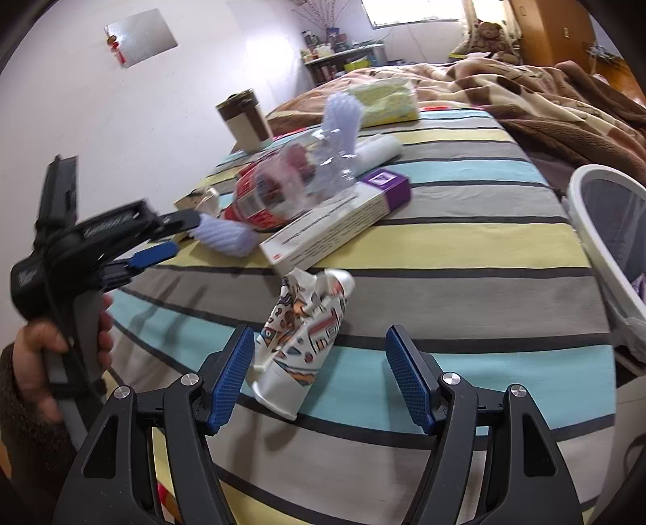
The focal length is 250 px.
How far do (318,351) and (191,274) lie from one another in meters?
0.192

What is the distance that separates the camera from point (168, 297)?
0.774ft

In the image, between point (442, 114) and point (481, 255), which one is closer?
point (481, 255)

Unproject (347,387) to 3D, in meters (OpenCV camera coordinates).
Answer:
(0.016, 0.063, 0.121)

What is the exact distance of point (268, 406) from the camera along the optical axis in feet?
0.364

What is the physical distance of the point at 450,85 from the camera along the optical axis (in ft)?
1.824

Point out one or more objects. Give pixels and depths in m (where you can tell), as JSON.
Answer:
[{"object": "brown blanket", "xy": [545, 93]}, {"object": "foam sleeve", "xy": [226, 238], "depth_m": 0.213}, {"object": "white-rimmed trash bin", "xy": [594, 226]}, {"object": "long white-and-purple box", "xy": [339, 222], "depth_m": 0.181}, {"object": "crumpled patterned paper cup", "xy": [303, 335], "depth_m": 0.116}]

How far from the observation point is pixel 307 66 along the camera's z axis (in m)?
1.833

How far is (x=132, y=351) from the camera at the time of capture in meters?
0.200

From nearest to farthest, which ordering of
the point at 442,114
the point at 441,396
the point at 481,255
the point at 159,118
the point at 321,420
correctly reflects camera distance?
1. the point at 441,396
2. the point at 321,420
3. the point at 481,255
4. the point at 442,114
5. the point at 159,118

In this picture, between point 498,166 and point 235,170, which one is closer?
point 498,166

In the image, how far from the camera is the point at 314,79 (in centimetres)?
195.0

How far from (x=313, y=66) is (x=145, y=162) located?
188.2 centimetres

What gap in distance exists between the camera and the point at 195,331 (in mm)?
187

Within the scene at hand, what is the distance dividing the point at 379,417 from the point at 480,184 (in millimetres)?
205

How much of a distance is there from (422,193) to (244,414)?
8.58 inches

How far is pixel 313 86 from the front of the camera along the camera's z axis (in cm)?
197.6

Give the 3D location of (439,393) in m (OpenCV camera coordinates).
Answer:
(0.041, 0.042, 0.069)
